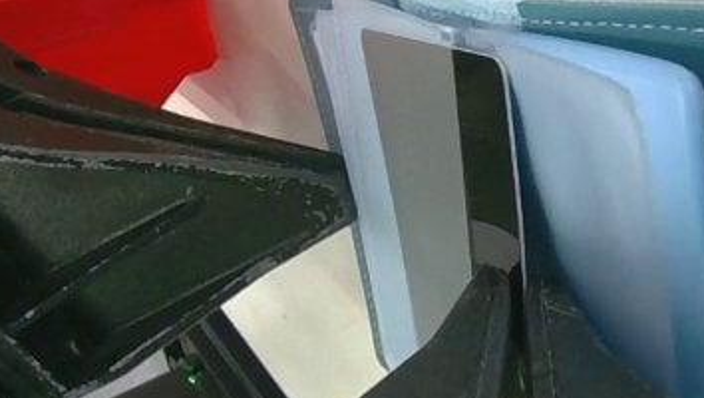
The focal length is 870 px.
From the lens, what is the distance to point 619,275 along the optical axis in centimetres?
12.0

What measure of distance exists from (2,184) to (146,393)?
31.5cm

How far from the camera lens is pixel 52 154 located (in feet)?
0.652

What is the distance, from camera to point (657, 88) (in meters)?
0.100

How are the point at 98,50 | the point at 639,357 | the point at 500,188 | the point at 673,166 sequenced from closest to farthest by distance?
1. the point at 673,166
2. the point at 639,357
3. the point at 500,188
4. the point at 98,50

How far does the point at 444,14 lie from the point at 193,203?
0.084 metres

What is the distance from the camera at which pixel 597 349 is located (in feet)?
0.333

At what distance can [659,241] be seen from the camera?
10.8 cm

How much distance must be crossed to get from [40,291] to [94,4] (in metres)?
0.099

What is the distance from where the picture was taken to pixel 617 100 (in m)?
0.108

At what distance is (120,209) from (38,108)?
0.097ft

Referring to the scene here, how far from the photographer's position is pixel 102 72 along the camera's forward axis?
28.4cm

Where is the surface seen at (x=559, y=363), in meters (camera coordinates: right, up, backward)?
(0.024, -0.019, -0.098)

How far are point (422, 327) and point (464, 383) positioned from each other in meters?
0.108

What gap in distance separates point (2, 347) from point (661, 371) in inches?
5.93

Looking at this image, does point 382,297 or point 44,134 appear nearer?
point 44,134

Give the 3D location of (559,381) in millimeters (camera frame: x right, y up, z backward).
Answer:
(23, -20, -93)

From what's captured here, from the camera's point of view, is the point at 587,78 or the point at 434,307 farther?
the point at 434,307

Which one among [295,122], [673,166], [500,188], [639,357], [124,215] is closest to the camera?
[673,166]

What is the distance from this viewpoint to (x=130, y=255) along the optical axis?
215 millimetres

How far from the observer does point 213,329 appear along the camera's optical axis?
0.517 metres

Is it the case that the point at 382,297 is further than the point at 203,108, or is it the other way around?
the point at 203,108

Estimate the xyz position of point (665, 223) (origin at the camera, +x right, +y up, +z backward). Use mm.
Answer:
(40, -3, -106)
